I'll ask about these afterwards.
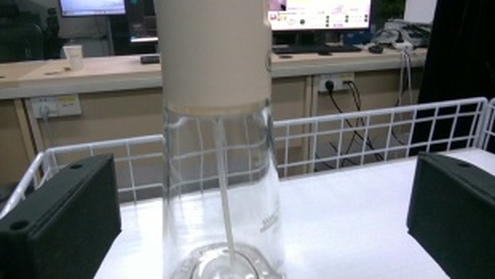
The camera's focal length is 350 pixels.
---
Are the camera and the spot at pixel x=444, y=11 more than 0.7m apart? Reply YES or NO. YES
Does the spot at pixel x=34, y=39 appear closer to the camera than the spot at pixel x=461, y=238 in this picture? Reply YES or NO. NO
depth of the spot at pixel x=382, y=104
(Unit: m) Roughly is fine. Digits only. 1.7
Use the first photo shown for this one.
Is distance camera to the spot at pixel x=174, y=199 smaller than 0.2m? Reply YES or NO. YES
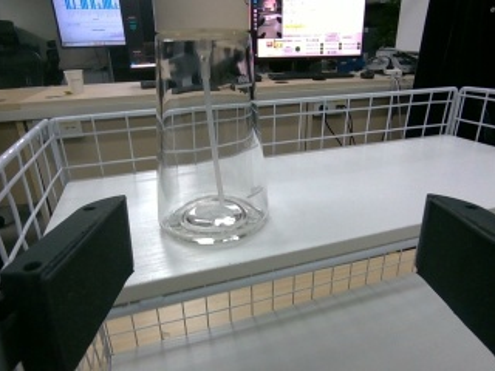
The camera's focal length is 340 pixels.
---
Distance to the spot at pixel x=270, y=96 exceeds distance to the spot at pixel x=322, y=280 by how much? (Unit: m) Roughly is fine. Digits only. 1.0
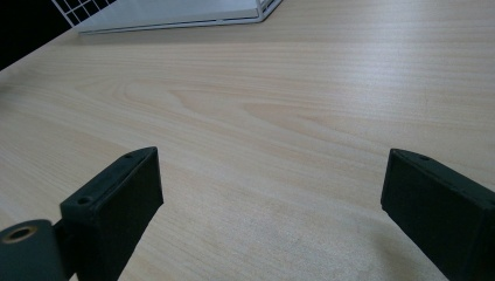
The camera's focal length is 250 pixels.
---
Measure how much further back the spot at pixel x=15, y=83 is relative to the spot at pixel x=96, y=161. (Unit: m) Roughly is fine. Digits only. 0.2
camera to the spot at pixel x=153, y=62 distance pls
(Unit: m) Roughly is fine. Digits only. 0.3
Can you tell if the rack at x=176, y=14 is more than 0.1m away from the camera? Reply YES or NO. YES
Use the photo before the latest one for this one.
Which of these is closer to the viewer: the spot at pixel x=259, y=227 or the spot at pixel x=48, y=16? spot at pixel x=259, y=227
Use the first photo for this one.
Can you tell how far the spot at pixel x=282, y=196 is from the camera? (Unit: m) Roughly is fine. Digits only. 0.3
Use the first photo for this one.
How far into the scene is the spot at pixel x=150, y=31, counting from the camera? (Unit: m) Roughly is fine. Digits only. 1.6
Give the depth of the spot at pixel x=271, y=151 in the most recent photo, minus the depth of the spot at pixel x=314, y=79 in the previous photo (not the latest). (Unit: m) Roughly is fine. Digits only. -1.4
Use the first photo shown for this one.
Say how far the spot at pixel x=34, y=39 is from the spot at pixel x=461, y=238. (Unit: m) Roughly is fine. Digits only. 2.7
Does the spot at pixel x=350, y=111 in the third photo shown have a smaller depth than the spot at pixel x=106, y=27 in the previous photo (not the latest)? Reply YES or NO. YES
